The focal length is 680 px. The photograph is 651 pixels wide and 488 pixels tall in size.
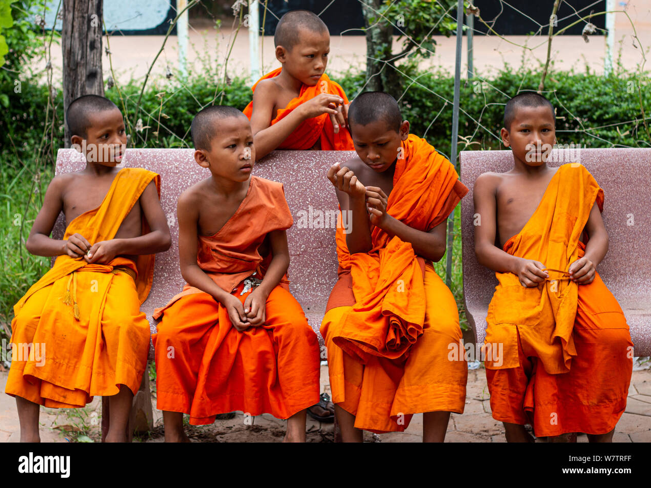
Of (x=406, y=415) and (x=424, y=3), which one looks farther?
(x=424, y=3)

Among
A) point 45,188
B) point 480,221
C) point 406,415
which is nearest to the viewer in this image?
point 406,415

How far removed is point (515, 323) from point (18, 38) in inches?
263

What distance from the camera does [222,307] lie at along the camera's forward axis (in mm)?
2658

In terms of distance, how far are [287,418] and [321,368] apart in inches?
70.6

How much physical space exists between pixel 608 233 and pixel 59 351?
2451 millimetres

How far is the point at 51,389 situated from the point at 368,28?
3734 millimetres

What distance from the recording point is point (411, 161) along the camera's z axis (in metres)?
2.96

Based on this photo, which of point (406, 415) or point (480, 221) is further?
point (480, 221)

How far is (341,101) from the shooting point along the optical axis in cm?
320

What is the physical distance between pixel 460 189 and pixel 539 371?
2.83ft

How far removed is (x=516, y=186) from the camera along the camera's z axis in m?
3.01

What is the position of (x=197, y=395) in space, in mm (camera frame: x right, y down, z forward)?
(-474, 564, 2511)

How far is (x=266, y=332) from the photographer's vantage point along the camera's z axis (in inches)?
102

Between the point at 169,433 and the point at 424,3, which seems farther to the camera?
the point at 424,3

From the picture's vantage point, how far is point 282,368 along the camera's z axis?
2529mm

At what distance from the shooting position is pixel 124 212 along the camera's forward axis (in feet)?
9.86

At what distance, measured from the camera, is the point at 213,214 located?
2.86 m

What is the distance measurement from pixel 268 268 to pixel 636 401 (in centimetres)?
212

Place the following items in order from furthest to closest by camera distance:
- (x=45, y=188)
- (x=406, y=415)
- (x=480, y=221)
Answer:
1. (x=45, y=188)
2. (x=480, y=221)
3. (x=406, y=415)

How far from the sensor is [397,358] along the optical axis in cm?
248

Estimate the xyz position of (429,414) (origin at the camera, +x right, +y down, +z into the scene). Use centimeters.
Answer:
(39, 63, 251)

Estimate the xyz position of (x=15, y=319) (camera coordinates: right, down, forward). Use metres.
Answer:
(-1.21, 0.30, 2.64)
